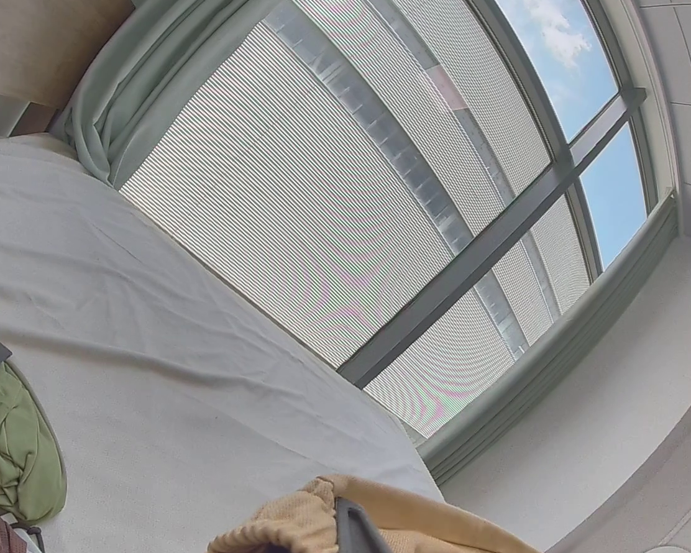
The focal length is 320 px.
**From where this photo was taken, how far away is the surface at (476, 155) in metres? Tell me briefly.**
Maybe 1.5 m.

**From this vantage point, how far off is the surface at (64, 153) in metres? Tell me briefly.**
It's about 0.7 m away.

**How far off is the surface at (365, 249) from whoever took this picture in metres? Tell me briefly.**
Close to 1.4 m.

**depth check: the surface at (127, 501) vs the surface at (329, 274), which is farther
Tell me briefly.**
The surface at (329, 274), it's more distant.

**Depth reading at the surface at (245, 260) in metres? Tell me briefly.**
About 1.3 m from the camera.

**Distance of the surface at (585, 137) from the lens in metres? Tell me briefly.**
1.6 m from the camera.

